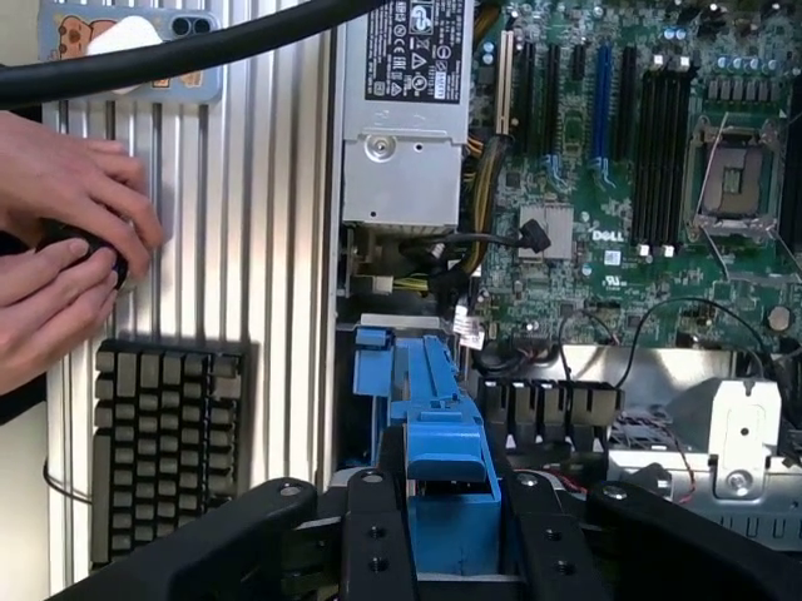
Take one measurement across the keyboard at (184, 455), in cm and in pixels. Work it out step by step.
Actual span ≈ 12.1 cm
Edge pixels: (94, 452), (235, 458)
Apparent span = √((235 - 94)² + (458 - 452)²) = 141 px
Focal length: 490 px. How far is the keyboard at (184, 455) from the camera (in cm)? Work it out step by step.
Distance from the camera = focal length × actual span / apparent span = 490 × 12.1 / 141 = 42.0 cm
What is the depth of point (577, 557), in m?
0.079
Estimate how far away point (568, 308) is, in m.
0.420
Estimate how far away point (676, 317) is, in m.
0.420
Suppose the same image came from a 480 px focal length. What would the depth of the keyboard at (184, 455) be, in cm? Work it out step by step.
Distance from the camera = focal length × actual span / apparent span = 480 × 12.1 / 141 = 41.2 cm
